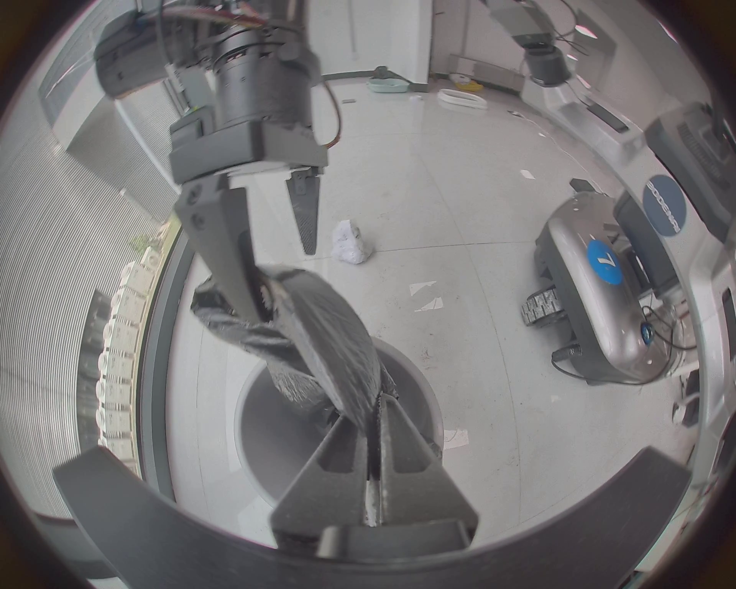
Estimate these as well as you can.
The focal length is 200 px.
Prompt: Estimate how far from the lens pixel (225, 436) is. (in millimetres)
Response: 356

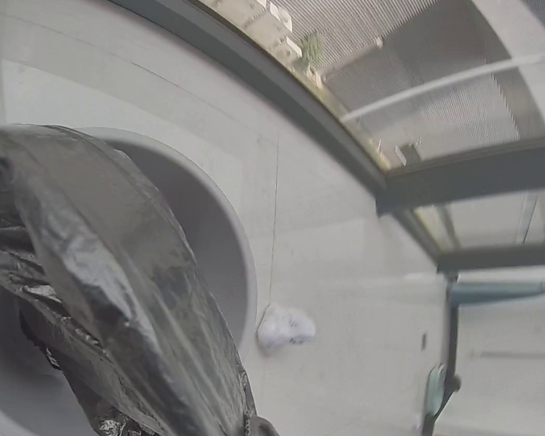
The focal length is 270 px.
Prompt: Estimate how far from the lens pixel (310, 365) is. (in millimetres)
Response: 650

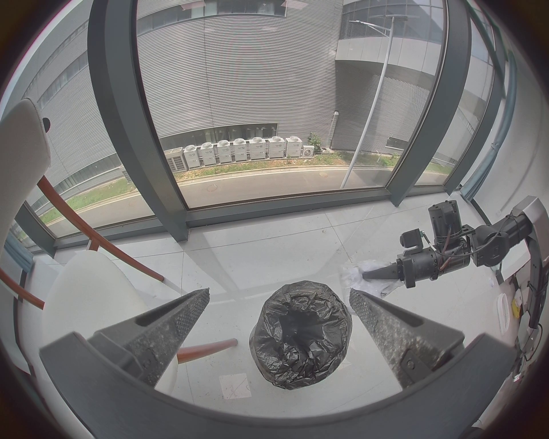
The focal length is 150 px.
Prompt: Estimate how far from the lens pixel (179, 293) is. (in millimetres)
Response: 530

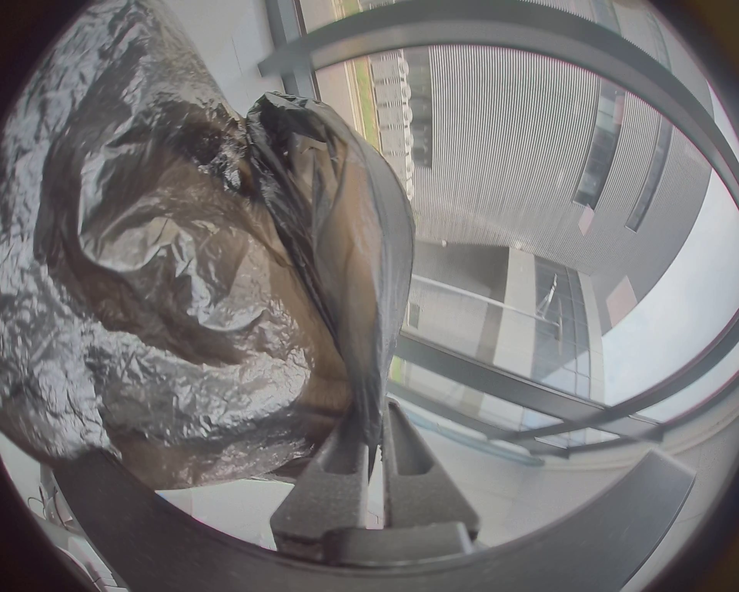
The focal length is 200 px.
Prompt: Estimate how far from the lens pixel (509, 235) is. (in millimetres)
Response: 562

